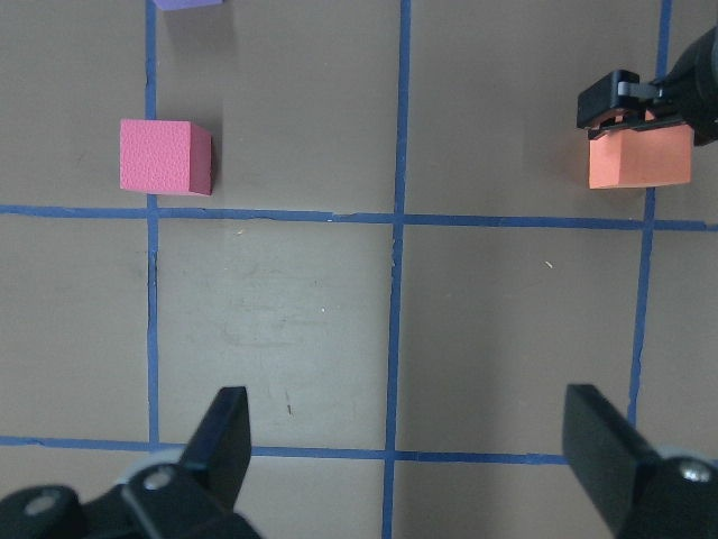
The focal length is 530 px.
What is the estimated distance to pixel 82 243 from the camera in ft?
1.687

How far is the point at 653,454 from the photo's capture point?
0.109 metres

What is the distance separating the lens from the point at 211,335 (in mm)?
522

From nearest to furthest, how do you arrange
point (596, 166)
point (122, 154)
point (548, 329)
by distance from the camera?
point (122, 154) < point (596, 166) < point (548, 329)

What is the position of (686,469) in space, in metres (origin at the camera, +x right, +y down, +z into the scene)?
(0.060, 0.038, 0.099)

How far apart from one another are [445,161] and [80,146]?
0.352m

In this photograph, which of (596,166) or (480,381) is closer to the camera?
(596,166)

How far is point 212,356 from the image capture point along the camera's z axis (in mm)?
524

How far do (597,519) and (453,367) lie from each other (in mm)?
218

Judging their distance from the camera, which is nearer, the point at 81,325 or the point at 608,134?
the point at 608,134

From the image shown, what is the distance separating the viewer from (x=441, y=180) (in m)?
0.503

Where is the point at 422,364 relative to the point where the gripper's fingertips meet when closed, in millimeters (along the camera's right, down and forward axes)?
(42, 57, 362)

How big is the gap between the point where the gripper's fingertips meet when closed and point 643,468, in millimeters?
69

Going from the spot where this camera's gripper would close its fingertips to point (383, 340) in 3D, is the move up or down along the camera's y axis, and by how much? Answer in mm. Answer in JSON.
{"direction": "down", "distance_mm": 34}

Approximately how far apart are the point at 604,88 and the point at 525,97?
10.4 centimetres

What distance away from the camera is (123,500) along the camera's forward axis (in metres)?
0.093

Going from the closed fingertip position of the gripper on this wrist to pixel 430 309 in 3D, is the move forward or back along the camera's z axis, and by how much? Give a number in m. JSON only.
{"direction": "forward", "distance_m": 0.356}

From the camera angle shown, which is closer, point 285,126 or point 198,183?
point 198,183

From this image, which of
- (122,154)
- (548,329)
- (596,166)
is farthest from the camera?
(548,329)

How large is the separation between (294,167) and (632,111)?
0.292m

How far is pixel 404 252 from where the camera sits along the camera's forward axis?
510mm

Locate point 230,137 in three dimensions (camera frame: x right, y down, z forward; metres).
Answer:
(-0.132, -0.124, 0.502)

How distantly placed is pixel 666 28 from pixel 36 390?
706mm

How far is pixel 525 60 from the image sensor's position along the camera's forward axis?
0.490m

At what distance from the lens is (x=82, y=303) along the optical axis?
0.520m

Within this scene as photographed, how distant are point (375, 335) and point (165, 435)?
9.34 inches

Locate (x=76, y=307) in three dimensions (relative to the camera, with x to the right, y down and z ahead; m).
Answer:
(-0.290, 0.039, 0.521)
